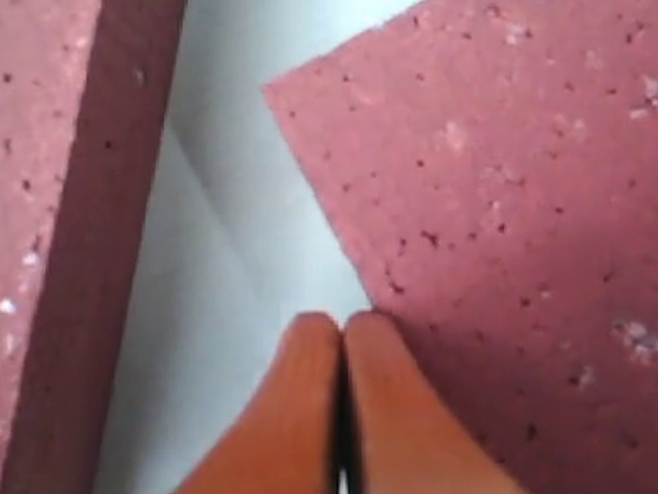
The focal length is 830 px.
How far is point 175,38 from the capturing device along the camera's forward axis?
0.511 ft

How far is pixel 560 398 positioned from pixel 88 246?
7.2 centimetres

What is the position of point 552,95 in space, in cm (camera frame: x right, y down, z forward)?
(3.1, -2.1, 11.5)

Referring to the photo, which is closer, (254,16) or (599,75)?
(599,75)

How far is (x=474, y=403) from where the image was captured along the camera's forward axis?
4.53 inches

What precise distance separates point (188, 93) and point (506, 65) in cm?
6.8

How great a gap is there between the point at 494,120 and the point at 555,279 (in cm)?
2.3

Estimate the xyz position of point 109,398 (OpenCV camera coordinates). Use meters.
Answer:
(-0.041, 0.028, 0.159)

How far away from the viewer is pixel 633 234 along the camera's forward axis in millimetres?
113

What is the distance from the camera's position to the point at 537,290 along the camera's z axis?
4.50 inches

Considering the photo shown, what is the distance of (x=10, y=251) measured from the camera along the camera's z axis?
11.2 centimetres

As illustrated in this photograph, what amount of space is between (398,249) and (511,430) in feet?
0.09

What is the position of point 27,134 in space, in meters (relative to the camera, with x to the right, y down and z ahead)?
(-0.041, -0.015, 0.112)

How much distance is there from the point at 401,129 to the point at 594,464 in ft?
0.17

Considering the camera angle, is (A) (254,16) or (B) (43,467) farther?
(A) (254,16)

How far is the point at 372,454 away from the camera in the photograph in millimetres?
83

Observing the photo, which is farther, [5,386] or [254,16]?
[254,16]

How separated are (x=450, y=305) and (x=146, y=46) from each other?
0.07 m

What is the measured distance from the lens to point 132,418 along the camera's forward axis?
160mm

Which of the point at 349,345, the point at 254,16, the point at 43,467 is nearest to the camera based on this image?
the point at 349,345

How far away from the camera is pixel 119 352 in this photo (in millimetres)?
160

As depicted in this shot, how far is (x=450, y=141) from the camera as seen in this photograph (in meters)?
0.12

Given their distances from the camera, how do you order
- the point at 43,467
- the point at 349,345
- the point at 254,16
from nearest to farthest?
the point at 349,345 < the point at 43,467 < the point at 254,16
